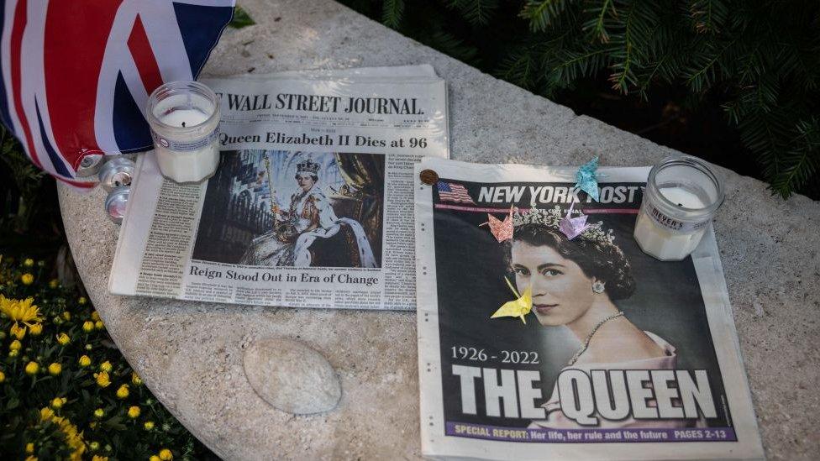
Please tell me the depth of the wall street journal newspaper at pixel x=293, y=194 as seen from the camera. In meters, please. 1.058
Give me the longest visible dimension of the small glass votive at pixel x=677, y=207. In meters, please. 0.095
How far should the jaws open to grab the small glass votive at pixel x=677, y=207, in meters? 0.064
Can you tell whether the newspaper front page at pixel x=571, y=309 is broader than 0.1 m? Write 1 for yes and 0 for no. 1
